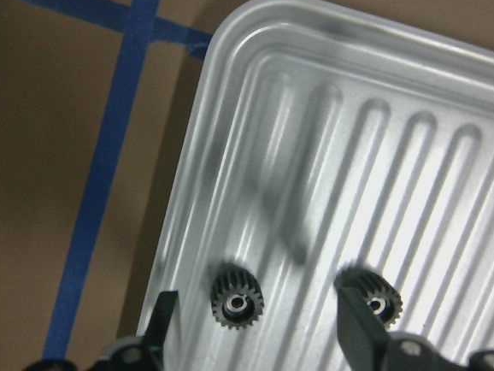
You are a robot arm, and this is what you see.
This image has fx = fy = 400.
the small black bearing gear @ <237, 296> grasp width: 0.02 metres.
the small black bearing gear @ <237, 296> distance from lens: 0.16 metres.
